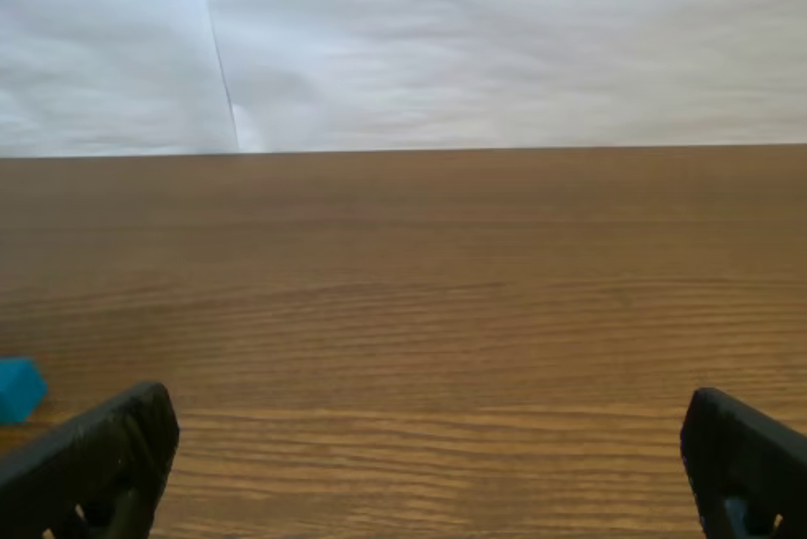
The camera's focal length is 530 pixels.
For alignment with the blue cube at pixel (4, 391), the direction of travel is left.
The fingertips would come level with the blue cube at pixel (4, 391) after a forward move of 0.15 m.
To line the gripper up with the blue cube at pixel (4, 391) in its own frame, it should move 0.24 m left and 0.14 m down.
